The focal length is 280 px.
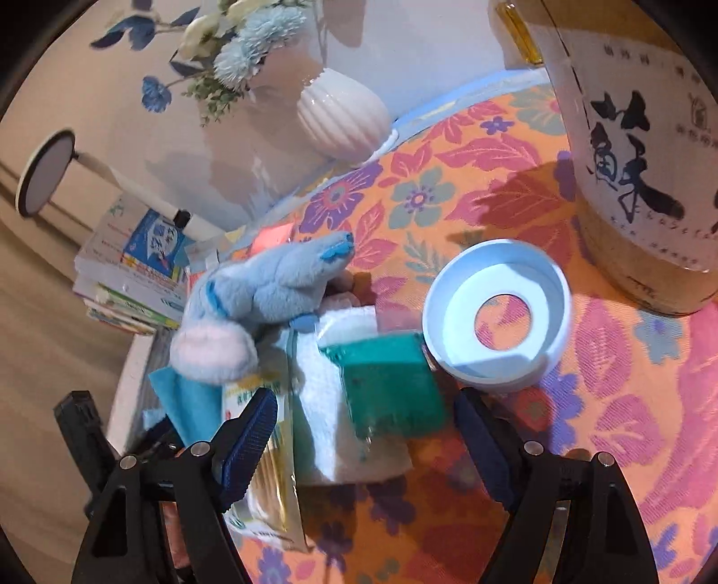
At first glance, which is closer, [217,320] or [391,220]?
[217,320]

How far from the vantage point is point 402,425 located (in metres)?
0.101

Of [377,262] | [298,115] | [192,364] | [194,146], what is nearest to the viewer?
[192,364]

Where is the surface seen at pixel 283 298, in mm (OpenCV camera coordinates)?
(-37, -9, 125)

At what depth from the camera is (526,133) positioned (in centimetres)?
14.6

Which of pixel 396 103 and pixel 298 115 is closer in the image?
pixel 298 115

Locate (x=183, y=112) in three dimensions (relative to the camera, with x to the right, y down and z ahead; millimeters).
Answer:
(-284, -327, 277)

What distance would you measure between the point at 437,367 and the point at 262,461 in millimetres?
104

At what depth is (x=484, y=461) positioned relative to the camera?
77 millimetres

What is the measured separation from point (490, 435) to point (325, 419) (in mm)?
78

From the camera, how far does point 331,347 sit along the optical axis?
0.127 metres

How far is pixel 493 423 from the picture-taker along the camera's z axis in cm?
8.1

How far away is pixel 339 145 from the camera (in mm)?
251

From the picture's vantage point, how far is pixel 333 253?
0.114 m

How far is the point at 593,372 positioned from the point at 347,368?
0.105m

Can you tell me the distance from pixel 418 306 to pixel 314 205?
0.702ft

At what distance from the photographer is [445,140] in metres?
0.202

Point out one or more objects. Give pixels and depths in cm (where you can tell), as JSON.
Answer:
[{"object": "tall pen holder", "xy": [641, 157]}, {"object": "cotton swab packet", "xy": [269, 471], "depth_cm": 12.2}, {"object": "white cloth pack", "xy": [323, 404], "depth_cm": 13.0}, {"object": "elephant", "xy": [269, 287], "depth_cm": 12.2}, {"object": "pale blue ring dish", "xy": [498, 314]}]
